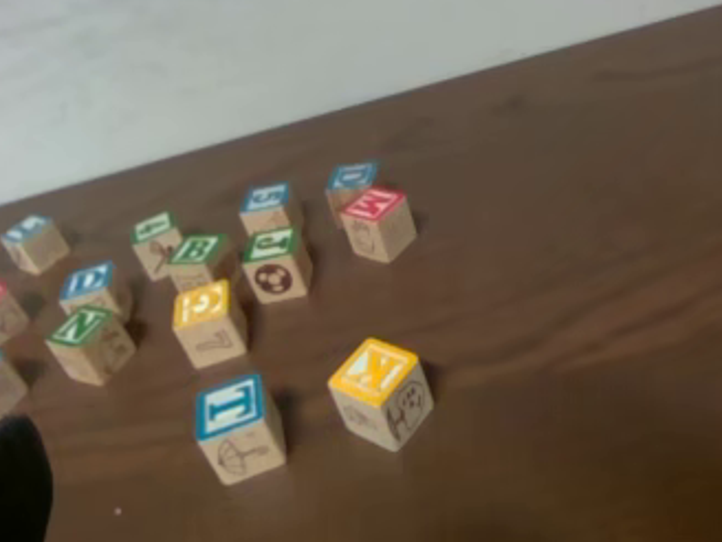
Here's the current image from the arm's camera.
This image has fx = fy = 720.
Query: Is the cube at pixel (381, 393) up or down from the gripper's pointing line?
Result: Down.
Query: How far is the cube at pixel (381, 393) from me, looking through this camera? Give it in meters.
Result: 0.29 m.
